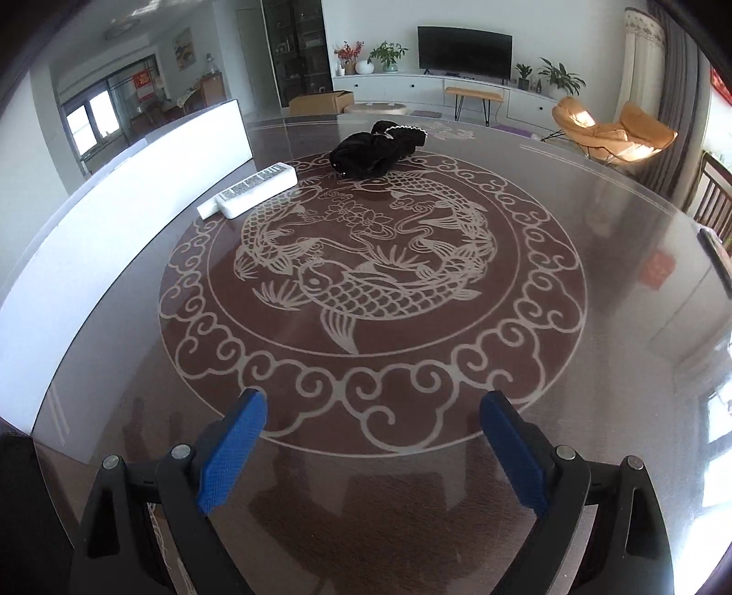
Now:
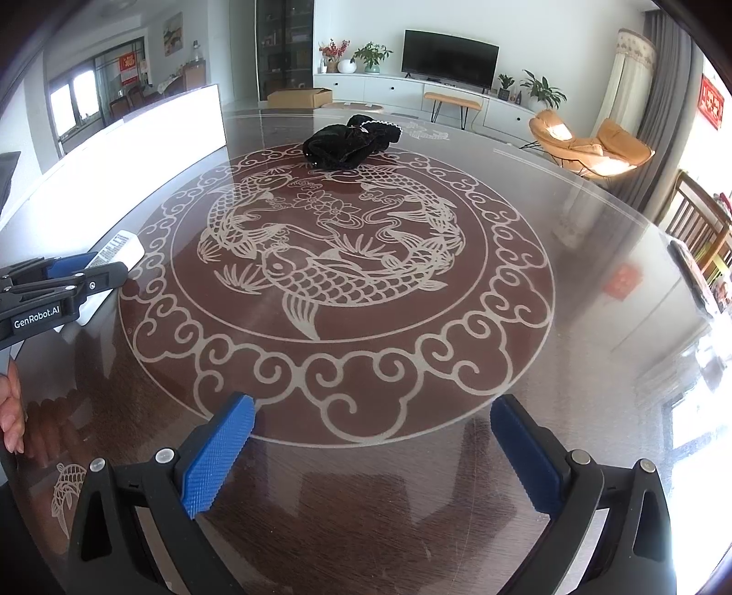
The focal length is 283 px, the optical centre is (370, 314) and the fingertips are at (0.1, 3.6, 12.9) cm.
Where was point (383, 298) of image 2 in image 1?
[419, 310]
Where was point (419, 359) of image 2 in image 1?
[454, 370]
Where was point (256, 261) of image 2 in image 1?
[293, 277]
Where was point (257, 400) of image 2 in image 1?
[300, 413]
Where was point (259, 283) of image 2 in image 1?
[297, 299]
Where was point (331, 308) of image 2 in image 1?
[369, 322]
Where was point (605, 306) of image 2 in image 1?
[636, 303]
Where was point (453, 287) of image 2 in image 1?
[486, 295]
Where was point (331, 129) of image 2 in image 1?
[355, 138]
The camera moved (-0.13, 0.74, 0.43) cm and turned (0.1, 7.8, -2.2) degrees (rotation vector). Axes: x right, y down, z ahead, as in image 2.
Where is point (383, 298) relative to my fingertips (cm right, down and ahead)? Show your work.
Same point in image 1: (419, 310)
Lens distortion: small
Corrected for the turn = (419, 310) rotated by (-0.1, -7.8, 2.2) degrees = (380, 312)
Parallax in y = 312 - 298 = 14 px
Pixels from centre = 312 - 314 = -2 px
Depth = (focal length * move down - pixels from centre * move ahead) / parallax = (283 * 0.74 - (-2) * 0.43) / 14 = (209.42 - (-0.86)) / 14 = 210.28 / 14 = 15.0 cm
Right of the camera = (x - centre x) * depth / focal length = (383 - 370) * 15.0 / 283 = 0.7 cm
Down from the camera = (y - centre y) * depth / focal length = (298 - 314) * 15.0 / 283 = -0.8 cm
From the fingertips = (right, down, depth) - fingertips = (0.7, -0.8, 15.0) - (0.1, 3.6, 12.9) = (0.6, -4.4, 2.1) cm
If I closed now, would that point be between the fingertips? no
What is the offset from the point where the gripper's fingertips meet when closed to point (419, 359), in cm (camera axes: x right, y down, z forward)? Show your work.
Same point in image 1: (454, 370)
Lens distortion: too large to triangulate
Estimated depth ~ 13.4 cm
Right of the camera = (x - centre x) * depth / focal length = (419 - 370) * 13.4 / 283 = 2.3 cm
Down from the camera = (y - centre y) * depth / focal length = (359 - 314) * 13.4 / 283 = 2.1 cm
From the fingertips = (right, down, depth) - fingertips = (2.3, 2.1, 13.4) - (0.1, 3.6, 12.9) = (2.2, -1.5, 0.5) cm
If I closed now, would that point be between the fingertips? maybe
